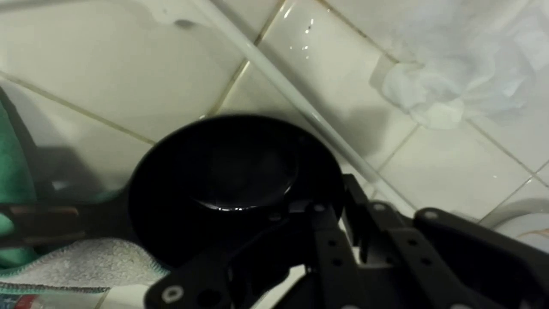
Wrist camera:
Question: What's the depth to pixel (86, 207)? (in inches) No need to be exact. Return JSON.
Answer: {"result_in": 6}

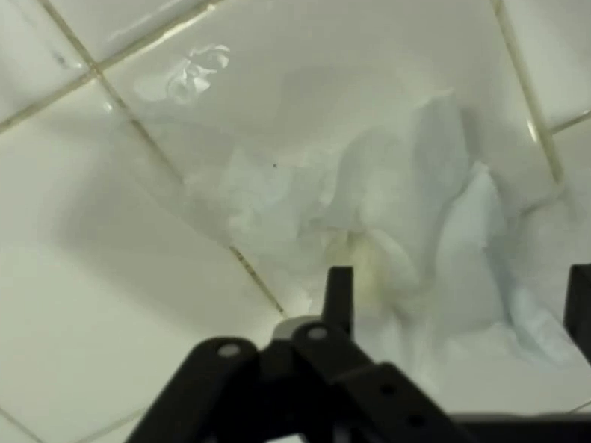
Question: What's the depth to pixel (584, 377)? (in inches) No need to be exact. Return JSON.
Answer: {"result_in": 9}

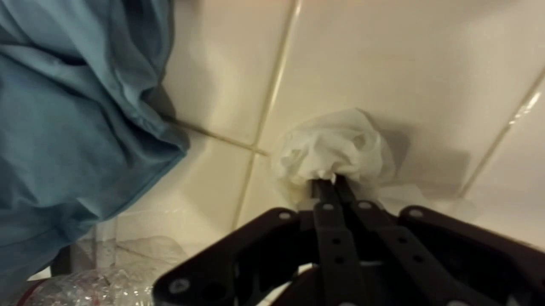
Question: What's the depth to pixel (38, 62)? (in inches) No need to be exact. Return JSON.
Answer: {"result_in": 5}

